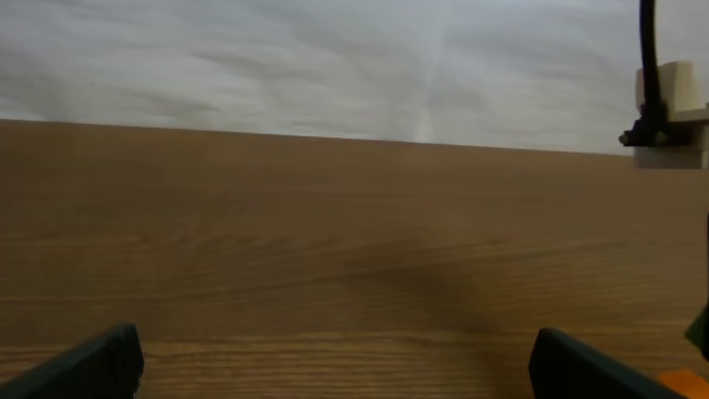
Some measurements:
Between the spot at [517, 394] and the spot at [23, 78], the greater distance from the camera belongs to the spot at [23, 78].
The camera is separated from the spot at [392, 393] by 28 cm.
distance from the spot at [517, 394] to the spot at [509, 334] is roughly 6 cm
